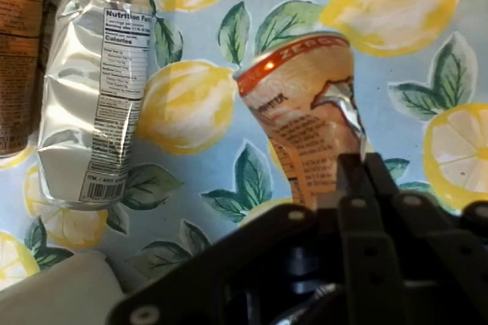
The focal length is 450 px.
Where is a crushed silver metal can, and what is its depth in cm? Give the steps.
Pixel: (87, 94)
Edge pixels: (44, 90), (141, 105)
Size in pixels = sqrt((141 - 44)^2 + (105 - 90)^2) = 98 px
Real size ≈ 6.5 cm
Distance = focal length * real size / size in pixels = 450 * 6.5 / 98 = 29.8 cm
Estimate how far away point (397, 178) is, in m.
0.31
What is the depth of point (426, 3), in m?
0.29
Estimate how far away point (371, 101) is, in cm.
30.8
